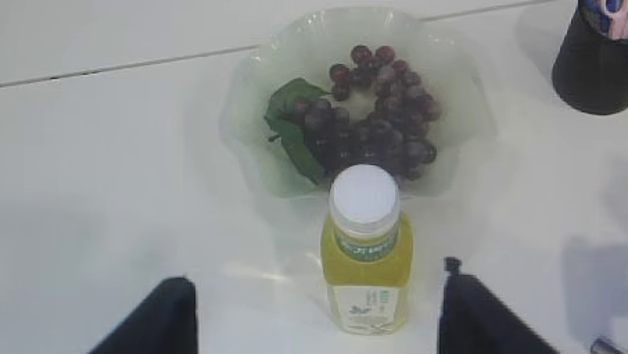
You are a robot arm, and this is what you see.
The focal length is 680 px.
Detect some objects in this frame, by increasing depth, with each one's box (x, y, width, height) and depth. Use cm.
yellow bottle: [320, 165, 93, 170], 40.8 cm
purple grape bunch: [293, 44, 149, 136], 56.3 cm
clear glass bowl: [222, 7, 273, 192], 65.6 cm

